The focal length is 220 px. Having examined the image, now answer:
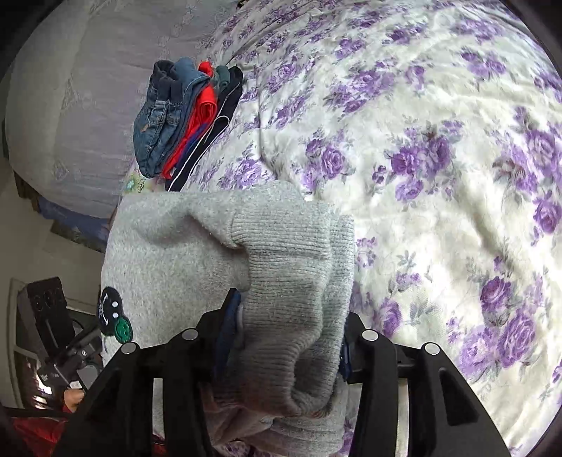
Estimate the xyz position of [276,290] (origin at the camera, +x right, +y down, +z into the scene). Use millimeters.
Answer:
(-3, 23, 97)

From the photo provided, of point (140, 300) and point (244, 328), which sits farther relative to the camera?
point (140, 300)

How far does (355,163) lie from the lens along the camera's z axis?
13.1cm

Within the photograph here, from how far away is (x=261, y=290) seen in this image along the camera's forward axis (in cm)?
10.0

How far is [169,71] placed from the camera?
0.260 meters

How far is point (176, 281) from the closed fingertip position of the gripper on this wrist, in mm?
72

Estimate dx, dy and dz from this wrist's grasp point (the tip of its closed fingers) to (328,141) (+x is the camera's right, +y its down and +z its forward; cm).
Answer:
(3.4, -11.0, 2.0)

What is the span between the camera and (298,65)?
0.722 ft

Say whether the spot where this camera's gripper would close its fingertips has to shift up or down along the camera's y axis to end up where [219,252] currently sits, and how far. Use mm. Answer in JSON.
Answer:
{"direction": "up", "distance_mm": 28}

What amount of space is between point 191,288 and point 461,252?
6.03 inches

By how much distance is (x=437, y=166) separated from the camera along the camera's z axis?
89mm

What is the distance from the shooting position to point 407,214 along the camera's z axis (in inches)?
3.91

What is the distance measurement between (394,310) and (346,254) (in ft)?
0.123

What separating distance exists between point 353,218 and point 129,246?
159 mm

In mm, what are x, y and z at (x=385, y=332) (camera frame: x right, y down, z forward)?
(50, 46, 90)

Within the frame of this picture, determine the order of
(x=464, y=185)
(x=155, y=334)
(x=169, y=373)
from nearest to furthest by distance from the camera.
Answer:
(x=169, y=373)
(x=464, y=185)
(x=155, y=334)

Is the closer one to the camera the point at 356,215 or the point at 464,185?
the point at 464,185

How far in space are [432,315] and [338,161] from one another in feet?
0.370

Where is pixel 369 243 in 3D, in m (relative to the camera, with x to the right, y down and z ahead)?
(0.048, 0.002, 0.112)

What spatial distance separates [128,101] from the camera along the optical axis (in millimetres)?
553

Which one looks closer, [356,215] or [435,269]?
[435,269]

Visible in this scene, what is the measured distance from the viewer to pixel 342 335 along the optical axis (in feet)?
0.268

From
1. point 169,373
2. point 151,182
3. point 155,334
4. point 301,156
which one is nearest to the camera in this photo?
point 169,373

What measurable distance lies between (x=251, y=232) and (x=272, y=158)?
4.64 inches

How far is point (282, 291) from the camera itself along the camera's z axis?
96 mm

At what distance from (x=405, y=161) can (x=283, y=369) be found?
124mm

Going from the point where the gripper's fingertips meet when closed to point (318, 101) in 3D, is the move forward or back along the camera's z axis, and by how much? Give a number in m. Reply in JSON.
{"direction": "forward", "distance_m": 0.045}
